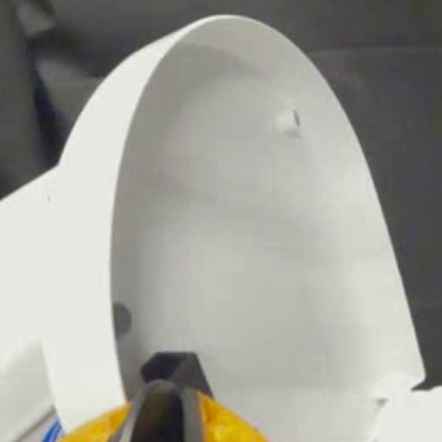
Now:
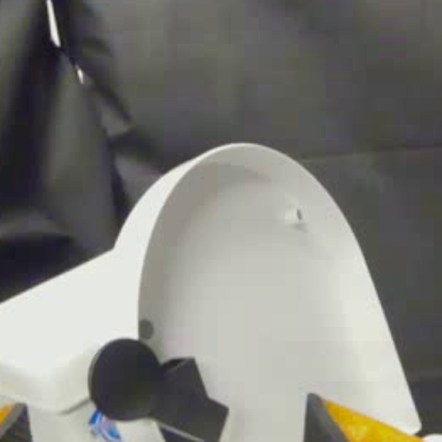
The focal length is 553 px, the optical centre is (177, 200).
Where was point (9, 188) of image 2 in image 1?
out of view
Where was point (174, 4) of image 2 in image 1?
out of view
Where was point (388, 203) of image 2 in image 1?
[365, 114]
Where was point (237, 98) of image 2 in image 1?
out of view
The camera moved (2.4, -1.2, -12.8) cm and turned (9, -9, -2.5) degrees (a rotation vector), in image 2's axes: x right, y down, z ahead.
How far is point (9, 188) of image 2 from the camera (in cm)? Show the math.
Match in image 1: out of view, so can't triangulate
Depth by eye ≈ 56.3 cm
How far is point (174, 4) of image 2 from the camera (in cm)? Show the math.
Match in image 1: out of view, so can't triangulate
Depth by eye ≈ 68.6 cm
